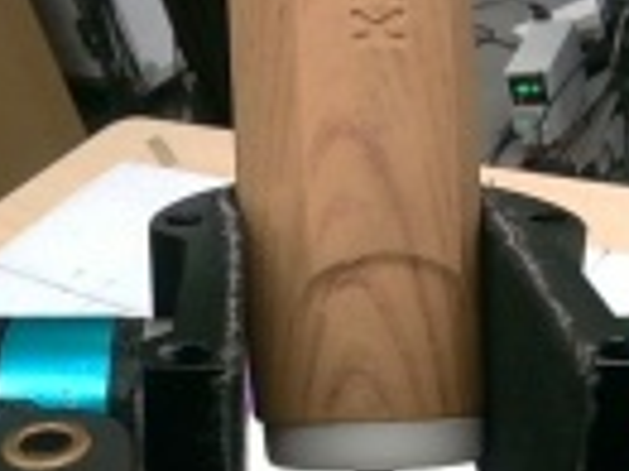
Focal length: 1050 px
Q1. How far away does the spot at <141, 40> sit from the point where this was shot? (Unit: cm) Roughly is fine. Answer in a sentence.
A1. In this image, the depth of the spot at <141, 40> is roughly 183 centimetres.

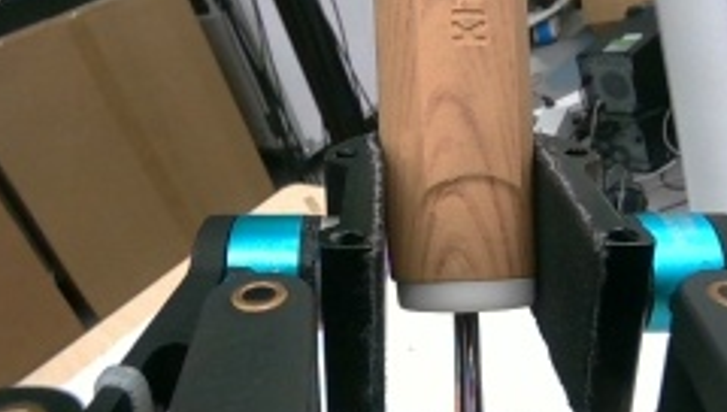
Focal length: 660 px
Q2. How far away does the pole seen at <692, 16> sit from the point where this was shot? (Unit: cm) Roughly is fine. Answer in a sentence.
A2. In this image, the depth of the pole seen at <692, 16> is roughly 17 centimetres.

